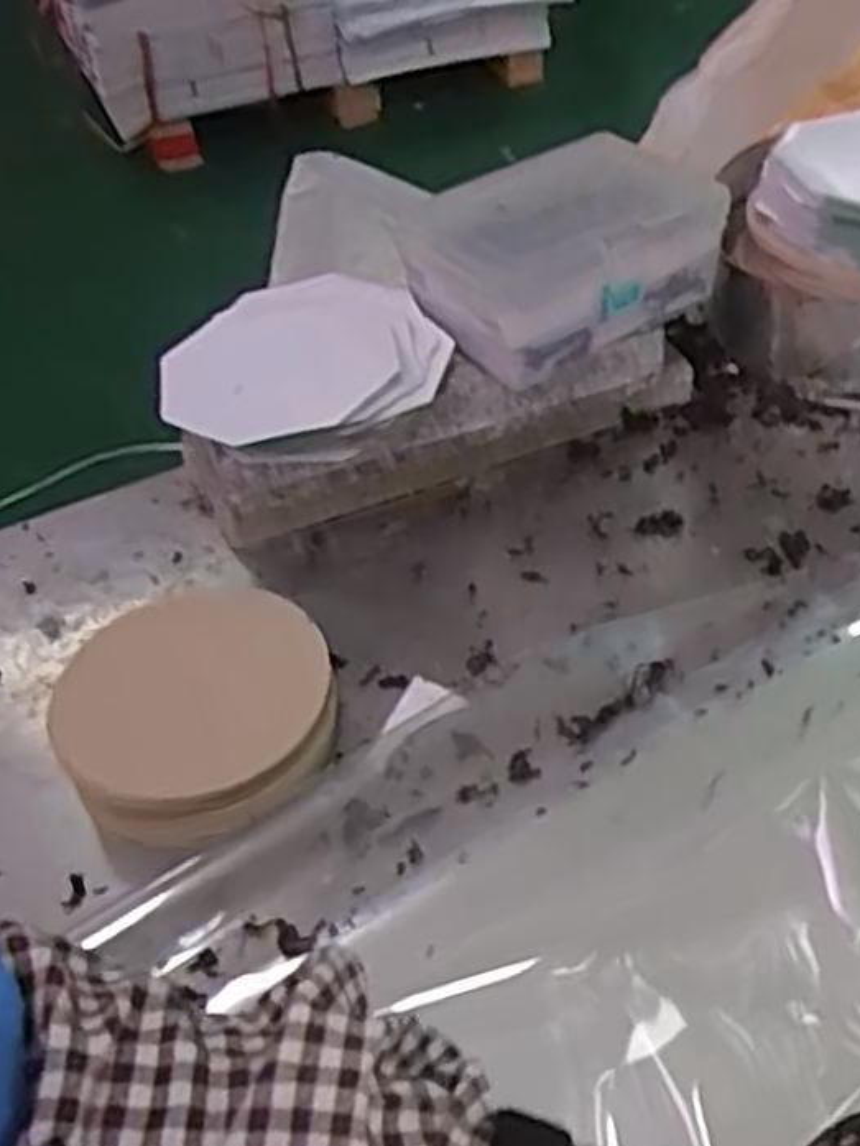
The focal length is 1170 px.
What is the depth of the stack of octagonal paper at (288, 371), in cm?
70.2
